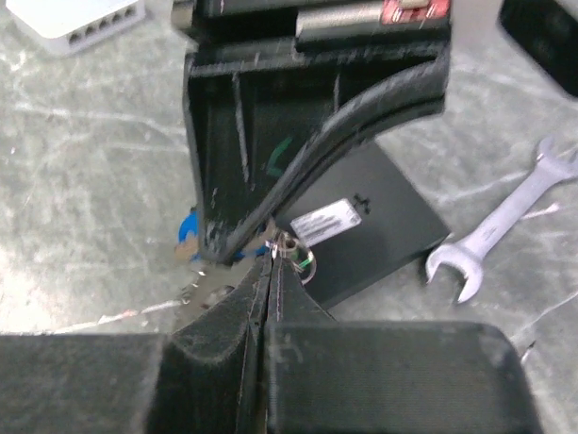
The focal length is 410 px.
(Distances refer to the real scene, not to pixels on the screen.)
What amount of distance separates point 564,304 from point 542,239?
5.6 cm

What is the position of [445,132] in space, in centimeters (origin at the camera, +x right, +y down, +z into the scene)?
(14.7, -7.9, 38.2)

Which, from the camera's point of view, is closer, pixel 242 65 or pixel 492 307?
pixel 242 65

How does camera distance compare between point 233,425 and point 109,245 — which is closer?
point 233,425

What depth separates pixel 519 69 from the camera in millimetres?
450

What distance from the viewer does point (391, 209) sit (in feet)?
0.972

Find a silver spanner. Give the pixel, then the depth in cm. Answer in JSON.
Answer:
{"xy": [502, 218], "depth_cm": 33.2}

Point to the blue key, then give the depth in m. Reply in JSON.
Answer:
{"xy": [189, 229], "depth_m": 0.195}

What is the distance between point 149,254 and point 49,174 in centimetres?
10.3

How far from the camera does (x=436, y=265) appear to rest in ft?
0.976

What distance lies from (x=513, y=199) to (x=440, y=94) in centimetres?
22.9

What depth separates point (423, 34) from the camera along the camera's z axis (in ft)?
0.425

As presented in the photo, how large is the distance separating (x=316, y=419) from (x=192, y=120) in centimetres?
15.2

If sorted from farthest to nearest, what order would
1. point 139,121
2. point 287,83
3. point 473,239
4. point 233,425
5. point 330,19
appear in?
point 139,121, point 473,239, point 287,83, point 330,19, point 233,425

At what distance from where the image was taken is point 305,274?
0.854 feet

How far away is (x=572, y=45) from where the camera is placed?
0.416 ft

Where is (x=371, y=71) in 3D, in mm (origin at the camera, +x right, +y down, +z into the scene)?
(29, -52, 145)

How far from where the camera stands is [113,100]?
0.348 metres

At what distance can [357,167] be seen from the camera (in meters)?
0.313
